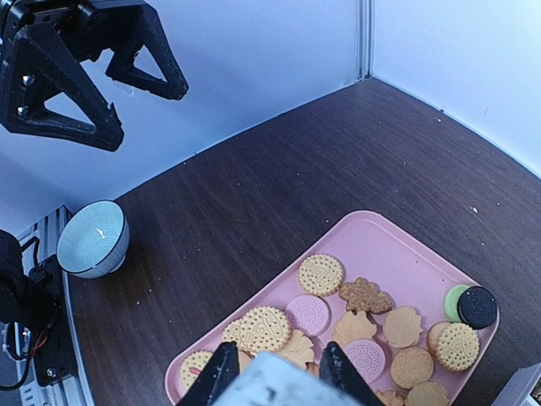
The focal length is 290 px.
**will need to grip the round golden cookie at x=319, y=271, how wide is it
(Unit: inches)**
I'd say 1.8 in.

